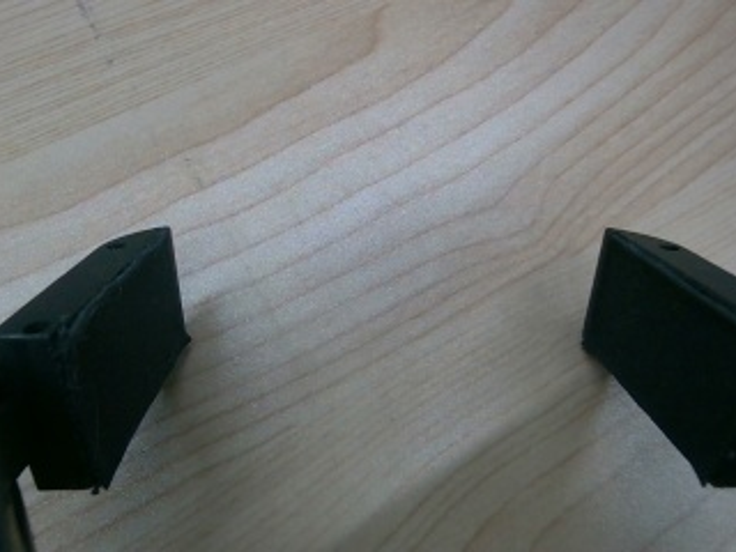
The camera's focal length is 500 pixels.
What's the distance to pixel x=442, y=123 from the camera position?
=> Approximately 13.4 cm.
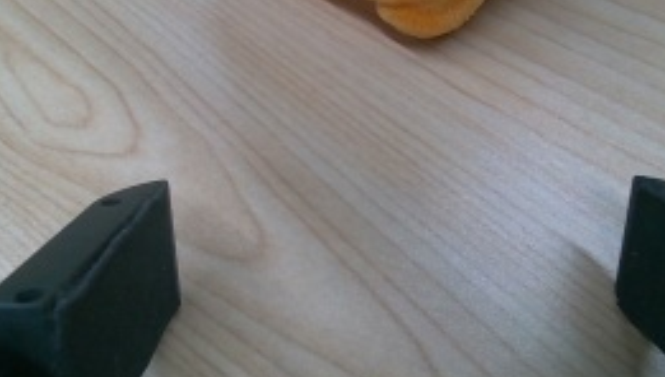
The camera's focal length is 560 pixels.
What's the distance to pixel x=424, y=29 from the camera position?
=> Approximately 12.0 cm.
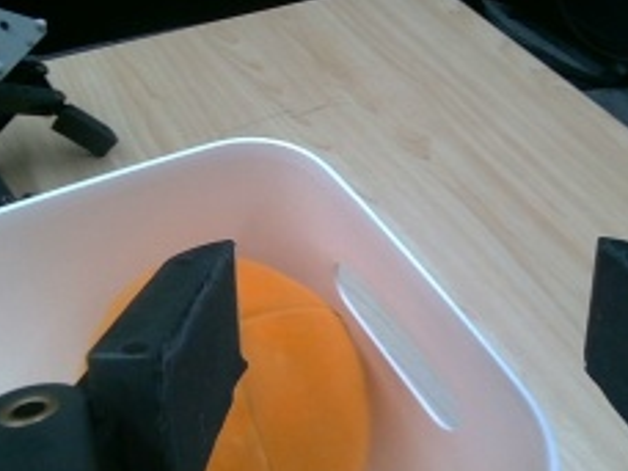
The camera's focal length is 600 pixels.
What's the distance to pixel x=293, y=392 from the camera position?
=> Approximately 18.9 cm.
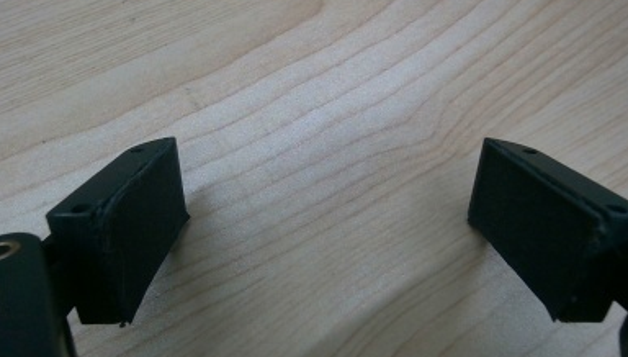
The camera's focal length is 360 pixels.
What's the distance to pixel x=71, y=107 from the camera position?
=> Approximately 11.7 cm.
